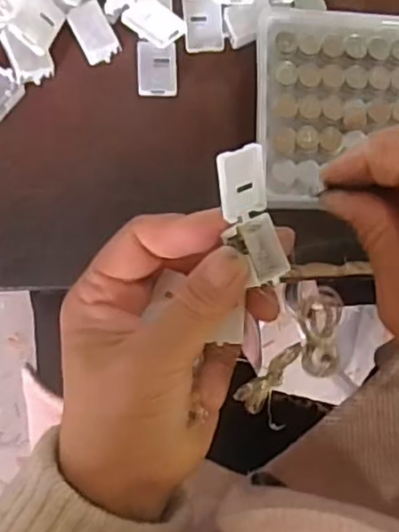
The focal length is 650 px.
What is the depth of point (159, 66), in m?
0.327
